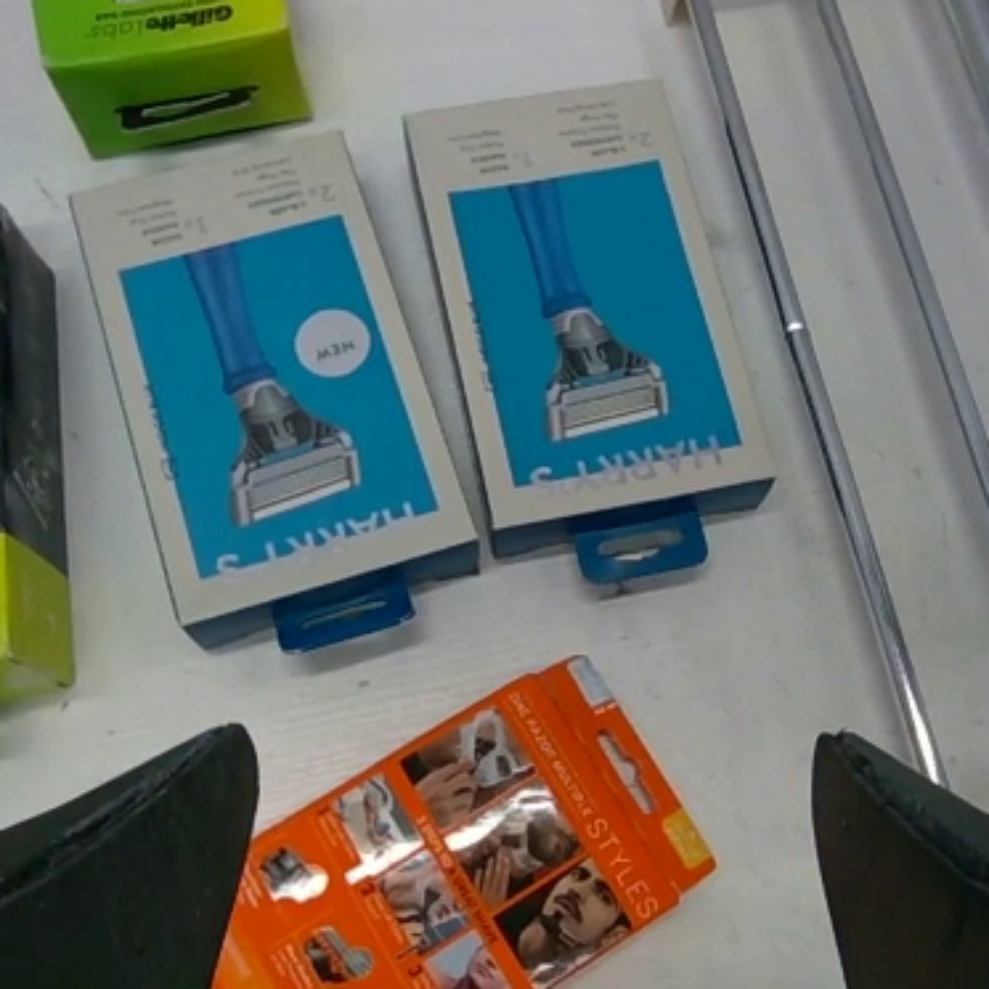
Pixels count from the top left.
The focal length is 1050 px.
What forward advance puts the fingertips level with the orange box located at (428, 897) in millimetres? Format: JSON

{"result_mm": 73}

What forward advance puts the fingertips level with the lime-green box located at (157, 62) in millimetres? Format: JSON

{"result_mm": 350}

How much left-right adjustment before the fingers are lined up with the orange box located at (428, 897) in millimetres? Format: JSON Use signs: + is right.

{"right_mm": -45}

